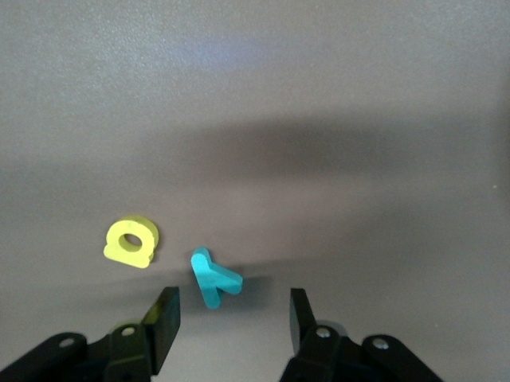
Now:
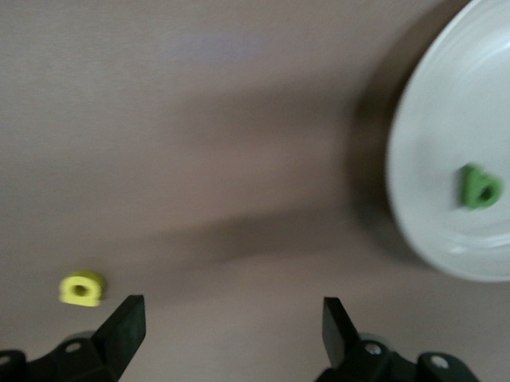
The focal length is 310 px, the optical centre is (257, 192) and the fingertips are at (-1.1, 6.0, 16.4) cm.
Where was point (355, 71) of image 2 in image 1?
out of view
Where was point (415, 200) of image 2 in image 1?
out of view
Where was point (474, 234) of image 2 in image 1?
out of view
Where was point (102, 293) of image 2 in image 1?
[155, 251]
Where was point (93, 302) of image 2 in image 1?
[144, 261]
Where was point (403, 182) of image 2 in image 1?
out of view
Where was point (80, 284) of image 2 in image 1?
[131, 233]
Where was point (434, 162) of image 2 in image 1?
out of view
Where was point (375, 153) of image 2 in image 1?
out of view
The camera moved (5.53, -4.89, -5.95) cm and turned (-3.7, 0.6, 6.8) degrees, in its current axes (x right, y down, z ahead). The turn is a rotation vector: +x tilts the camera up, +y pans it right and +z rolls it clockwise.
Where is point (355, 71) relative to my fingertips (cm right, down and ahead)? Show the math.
Match in image 1: out of view, so can't triangulate
Depth by eye ≈ 18.6 cm
Right of the camera ≈ 6.0 cm
Down from the camera ≈ -7.4 cm
From the fingertips = (right, down, depth) - fingertips = (6.0, -7.4, 18.6) - (-1.1, 6.0, 16.4) = (7.1, -13.4, 2.2) cm
Between the fingers? no
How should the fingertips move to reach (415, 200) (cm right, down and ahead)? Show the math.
Match in image 1: out of view, so can't triangulate
Depth by eye ≈ 20.8 cm
Right of the camera ≈ 10.8 cm
Down from the camera ≈ 0.5 cm
From the fingertips = (right, down, depth) - fingertips = (10.8, 0.5, 20.8) - (-1.1, 6.0, 16.4) = (11.9, -5.5, 4.4) cm
Between the fingers? no
